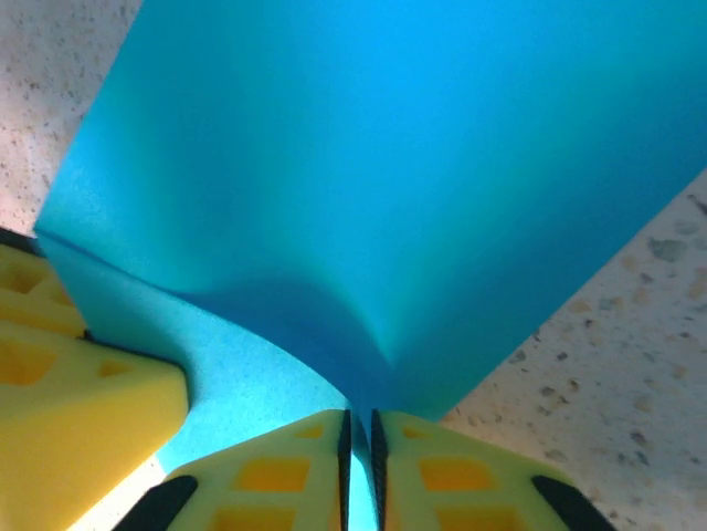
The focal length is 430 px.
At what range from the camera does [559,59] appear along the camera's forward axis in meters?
0.063

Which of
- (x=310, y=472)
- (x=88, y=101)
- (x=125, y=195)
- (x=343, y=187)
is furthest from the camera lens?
(x=88, y=101)

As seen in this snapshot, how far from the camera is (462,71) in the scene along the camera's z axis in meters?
0.070

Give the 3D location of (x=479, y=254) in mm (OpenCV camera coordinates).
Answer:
(22, -3, 77)

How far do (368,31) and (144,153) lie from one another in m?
0.062

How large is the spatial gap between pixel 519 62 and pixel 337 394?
74 mm

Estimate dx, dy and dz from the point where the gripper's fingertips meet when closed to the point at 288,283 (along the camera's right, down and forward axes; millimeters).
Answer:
(-17, -31, 6)

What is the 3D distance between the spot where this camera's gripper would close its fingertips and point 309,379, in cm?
1.6

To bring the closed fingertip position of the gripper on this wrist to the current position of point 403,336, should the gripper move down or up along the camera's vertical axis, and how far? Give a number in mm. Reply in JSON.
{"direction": "up", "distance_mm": 21}

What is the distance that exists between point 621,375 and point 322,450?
0.051 metres

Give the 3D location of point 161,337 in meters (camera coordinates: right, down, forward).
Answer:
(-0.045, 0.016, 0.100)

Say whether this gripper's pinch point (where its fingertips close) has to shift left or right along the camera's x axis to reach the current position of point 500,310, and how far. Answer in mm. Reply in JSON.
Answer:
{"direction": "right", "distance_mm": 25}

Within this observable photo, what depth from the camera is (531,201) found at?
7.0 centimetres

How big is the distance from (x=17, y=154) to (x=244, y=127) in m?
0.136

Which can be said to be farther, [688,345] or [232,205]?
[232,205]

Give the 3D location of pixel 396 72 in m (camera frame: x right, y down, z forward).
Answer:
(0.007, -0.034, 0.075)

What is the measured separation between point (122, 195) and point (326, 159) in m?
0.057

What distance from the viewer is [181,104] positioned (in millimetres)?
98

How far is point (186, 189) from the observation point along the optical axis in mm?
104

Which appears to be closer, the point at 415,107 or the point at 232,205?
the point at 415,107

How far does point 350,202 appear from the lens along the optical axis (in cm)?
8.7

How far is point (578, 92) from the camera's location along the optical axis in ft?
0.205

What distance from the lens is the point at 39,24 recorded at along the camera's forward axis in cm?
13.7

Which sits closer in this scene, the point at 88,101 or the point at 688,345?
the point at 688,345

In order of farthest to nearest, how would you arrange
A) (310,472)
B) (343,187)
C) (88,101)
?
(88,101)
(343,187)
(310,472)

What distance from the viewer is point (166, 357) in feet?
0.327
